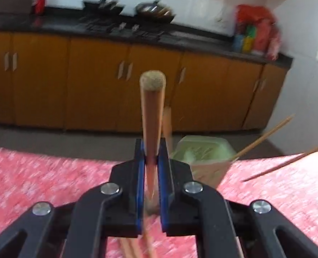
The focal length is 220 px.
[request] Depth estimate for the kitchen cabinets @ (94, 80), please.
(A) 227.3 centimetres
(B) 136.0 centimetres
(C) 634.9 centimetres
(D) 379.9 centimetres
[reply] (B)
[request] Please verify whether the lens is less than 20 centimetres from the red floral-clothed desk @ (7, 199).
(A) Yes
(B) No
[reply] (B)
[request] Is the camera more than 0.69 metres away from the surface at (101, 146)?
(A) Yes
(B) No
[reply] (A)
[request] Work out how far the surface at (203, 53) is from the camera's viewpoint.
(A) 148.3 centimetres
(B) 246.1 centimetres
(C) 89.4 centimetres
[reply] (A)
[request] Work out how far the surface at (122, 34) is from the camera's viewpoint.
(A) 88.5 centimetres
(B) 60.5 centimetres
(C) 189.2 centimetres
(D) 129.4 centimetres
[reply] (D)
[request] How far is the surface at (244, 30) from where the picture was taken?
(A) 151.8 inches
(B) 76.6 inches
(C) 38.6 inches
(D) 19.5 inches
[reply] (B)
